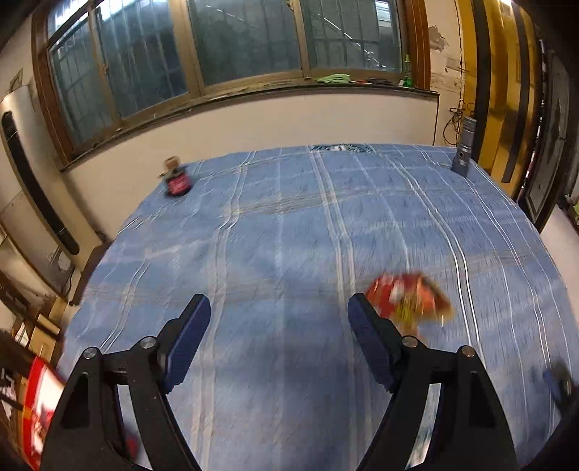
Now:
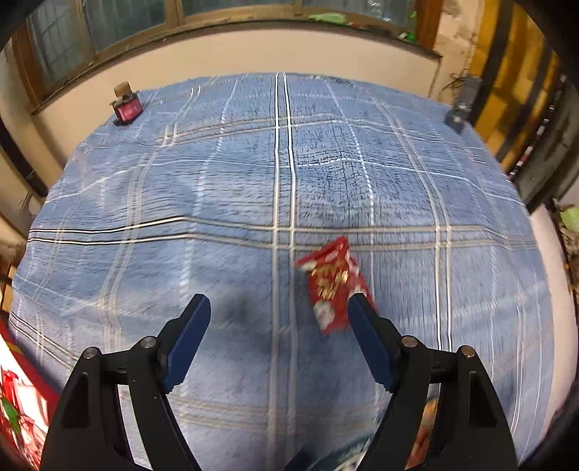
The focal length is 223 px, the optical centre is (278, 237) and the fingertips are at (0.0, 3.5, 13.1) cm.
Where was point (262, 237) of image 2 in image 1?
[332, 292]
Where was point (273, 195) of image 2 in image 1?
[335, 260]
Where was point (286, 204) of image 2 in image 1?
[346, 266]
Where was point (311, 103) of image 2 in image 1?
[347, 178]
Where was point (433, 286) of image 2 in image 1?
[460, 309]
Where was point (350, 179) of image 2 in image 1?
[389, 240]
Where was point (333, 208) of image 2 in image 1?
[380, 263]
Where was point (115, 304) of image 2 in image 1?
[212, 355]
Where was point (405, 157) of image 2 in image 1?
[426, 213]
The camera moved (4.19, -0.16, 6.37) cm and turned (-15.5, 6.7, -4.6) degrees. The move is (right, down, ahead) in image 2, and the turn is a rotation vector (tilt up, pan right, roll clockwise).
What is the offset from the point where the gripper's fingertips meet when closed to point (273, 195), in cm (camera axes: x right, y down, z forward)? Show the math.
Match in image 1: (335, 260)
Lens distortion: too large to triangulate
Depth ~ 19.5 cm
Right of the camera = (x - centre x) * depth / focal length = (273 - 278) * 19.5 / 223 = -0.4 cm
Down from the camera = (y - centre y) * depth / focal length = (195 - 237) * 19.5 / 223 = -3.7 cm
From the fingertips = (right, down, depth) - fingertips = (-0.4, -3.7, 19.5) - (0.0, 3.5, 13.1) = (-0.4, -7.2, 6.4) cm
Is that point where the fingertips would close? no
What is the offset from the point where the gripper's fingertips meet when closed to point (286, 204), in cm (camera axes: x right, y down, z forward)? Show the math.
Match in image 1: (346, 266)
Lens distortion: too large to triangulate
Depth ~ 19.2 cm
Right of the camera = (x - centre x) * depth / focal length = (286 - 278) * 19.2 / 223 = 0.7 cm
Down from the camera = (y - centre y) * depth / focal length = (204 - 237) * 19.2 / 223 = -2.8 cm
From the fingertips = (right, down, depth) - fingertips = (0.7, -2.8, 19.2) - (0.0, 3.5, 13.1) = (0.7, -6.3, 6.1) cm
Is that point where the fingertips would close? no
